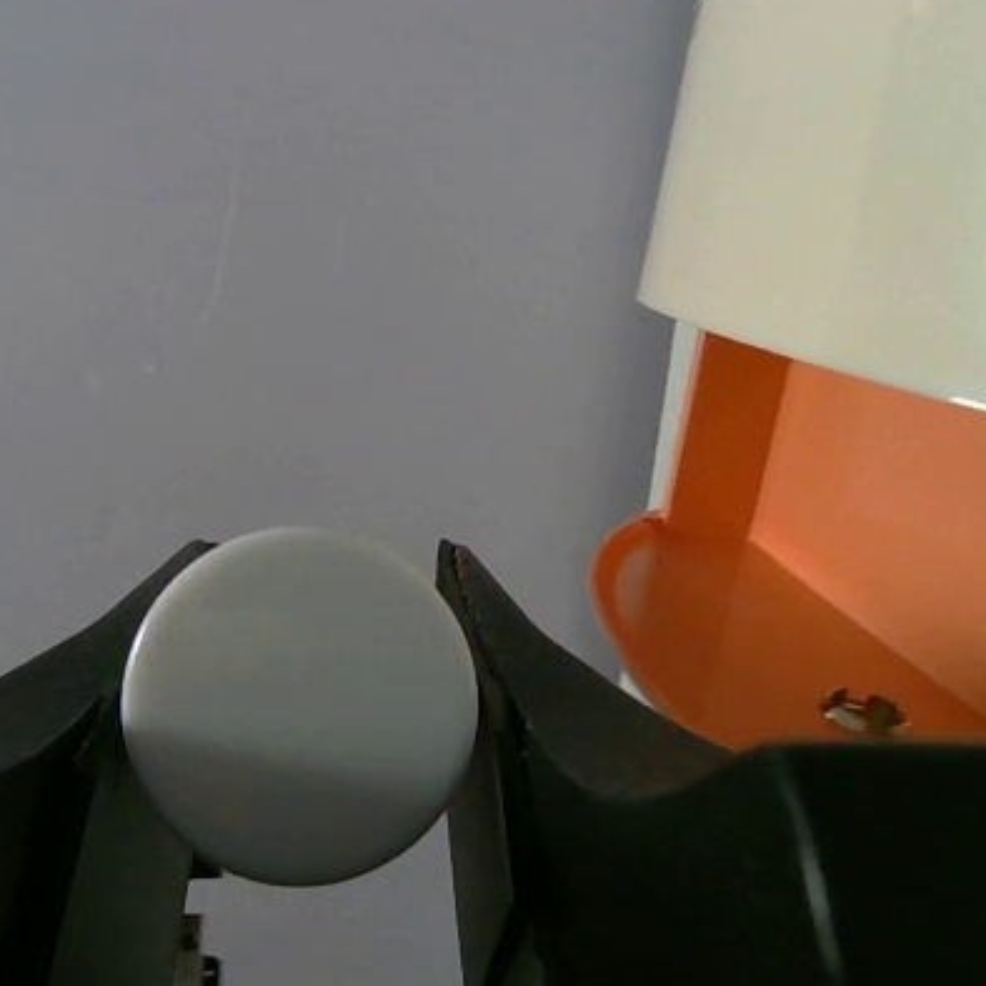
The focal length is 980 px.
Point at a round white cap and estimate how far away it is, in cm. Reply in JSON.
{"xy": [299, 681], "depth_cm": 8.3}
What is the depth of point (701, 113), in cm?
17.8
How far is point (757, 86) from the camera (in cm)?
15.8
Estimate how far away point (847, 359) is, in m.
0.136
